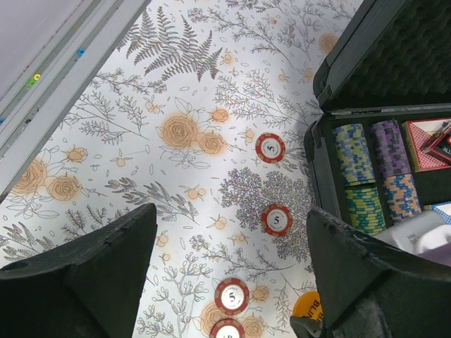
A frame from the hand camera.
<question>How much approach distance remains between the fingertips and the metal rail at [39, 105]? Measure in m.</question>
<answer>Approx. 0.209 m</answer>
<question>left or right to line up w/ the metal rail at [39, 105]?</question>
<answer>Left</answer>
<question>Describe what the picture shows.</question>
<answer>A dark two-fingered gripper reaches over a floral-patterned surface with several round chips lying on it, beside a black case holding stacks of chips and a metal rail at the upper left.</answer>
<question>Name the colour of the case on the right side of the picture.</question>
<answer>Black</answer>
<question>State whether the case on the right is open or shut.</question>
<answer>The case is open, with its lid raised.</answer>
